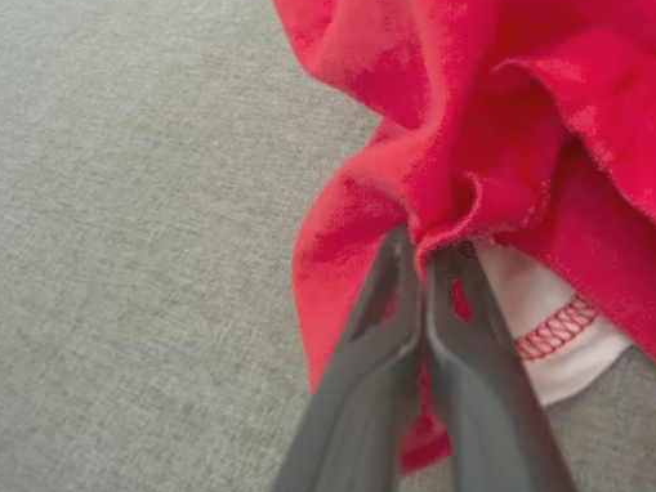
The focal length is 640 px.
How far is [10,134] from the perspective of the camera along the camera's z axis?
0.226m

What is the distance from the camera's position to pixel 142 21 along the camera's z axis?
244 millimetres

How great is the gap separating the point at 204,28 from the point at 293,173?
9.0 centimetres

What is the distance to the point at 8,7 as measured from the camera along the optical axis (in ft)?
1.009

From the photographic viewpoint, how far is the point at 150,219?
169 mm

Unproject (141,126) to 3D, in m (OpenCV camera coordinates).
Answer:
(-0.053, -0.035, 0.196)

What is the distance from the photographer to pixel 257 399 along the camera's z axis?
125mm

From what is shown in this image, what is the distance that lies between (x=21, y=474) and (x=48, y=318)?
0.037 metres

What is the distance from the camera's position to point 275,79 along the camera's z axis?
18.6cm

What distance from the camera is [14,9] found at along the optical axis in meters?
0.302

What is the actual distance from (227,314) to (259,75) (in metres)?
0.081

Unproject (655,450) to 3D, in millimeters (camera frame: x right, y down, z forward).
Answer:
(52, 33, 94)

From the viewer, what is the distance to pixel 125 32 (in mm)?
241

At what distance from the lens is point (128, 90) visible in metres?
0.214

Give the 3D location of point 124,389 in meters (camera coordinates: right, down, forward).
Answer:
(-0.041, 0.029, 0.140)

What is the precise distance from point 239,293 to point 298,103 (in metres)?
0.060

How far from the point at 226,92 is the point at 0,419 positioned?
0.326 ft
